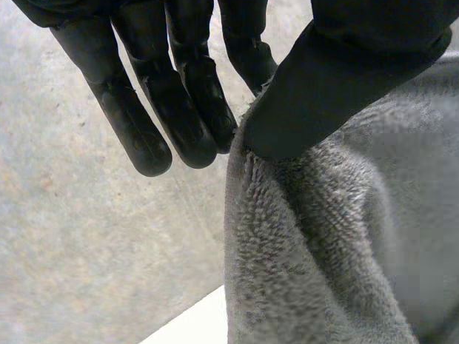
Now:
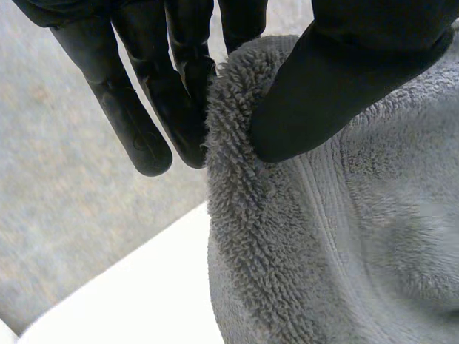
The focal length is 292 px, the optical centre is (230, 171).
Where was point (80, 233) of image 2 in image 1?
[68, 331]
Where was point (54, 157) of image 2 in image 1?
[51, 247]
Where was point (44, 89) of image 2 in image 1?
[49, 176]
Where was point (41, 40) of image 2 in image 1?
[53, 129]
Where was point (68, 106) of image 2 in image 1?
[72, 193]
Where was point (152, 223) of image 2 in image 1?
[149, 319]
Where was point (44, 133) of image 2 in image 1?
[44, 222]
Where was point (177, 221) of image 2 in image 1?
[177, 317]
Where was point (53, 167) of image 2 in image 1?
[49, 258]
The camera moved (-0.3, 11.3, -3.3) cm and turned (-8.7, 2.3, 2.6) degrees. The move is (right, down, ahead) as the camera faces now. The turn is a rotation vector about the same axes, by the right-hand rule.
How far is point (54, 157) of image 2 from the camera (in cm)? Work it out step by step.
Match in image 1: (51, 247)
Lens distortion: small
Without the rotation = (51, 247) rotated by (8.7, -2.3, -2.6) degrees = (43, 211)
Disparity in y = 211 - 157 = 54 px
Pixels from centre = 211 - 171 = 40 px
Depth = (focal length · move down - pixels from centre · move ahead) / disparity = (292 · 11.3 - 40 · (-3.3)) / 54 = (3299.6 - (-132)) / 54 = 3431.6 / 54 = 63.5 cm
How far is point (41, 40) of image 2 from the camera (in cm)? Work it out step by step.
Match in image 1: (53, 129)
Lens distortion: small
Without the rotation = (53, 129) rotated by (8.7, -2.3, -2.6) degrees = (27, 90)
Disparity in y = 90 - 40 = 50 px
Pixels from centre = 90 - 171 = -81 px
Depth = (focal length · move down - pixels from centre · move ahead) / disparity = (292 · 11.3 - (-81) · (-3.3)) / 50 = (3299.6 - 267.3) / 50 = 3032.3 / 50 = 60.6 cm
